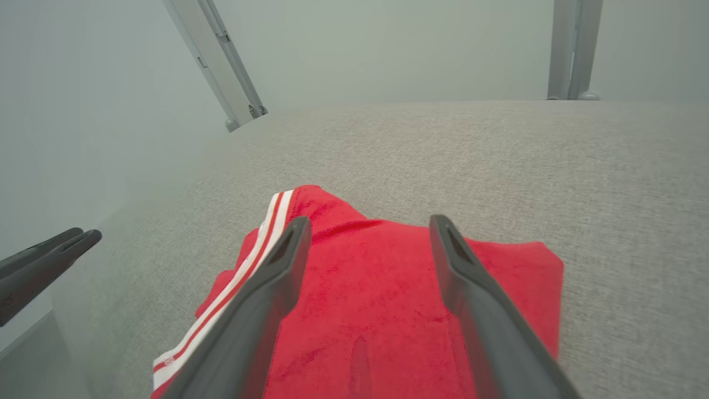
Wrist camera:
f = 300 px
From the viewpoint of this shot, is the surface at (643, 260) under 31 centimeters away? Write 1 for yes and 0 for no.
1
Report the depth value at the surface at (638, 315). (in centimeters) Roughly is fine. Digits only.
14
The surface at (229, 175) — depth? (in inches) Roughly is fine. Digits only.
16
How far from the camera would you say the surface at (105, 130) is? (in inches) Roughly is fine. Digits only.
31
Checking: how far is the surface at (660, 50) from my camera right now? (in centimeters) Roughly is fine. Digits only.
47
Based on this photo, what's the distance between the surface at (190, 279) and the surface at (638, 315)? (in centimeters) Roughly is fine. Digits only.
32
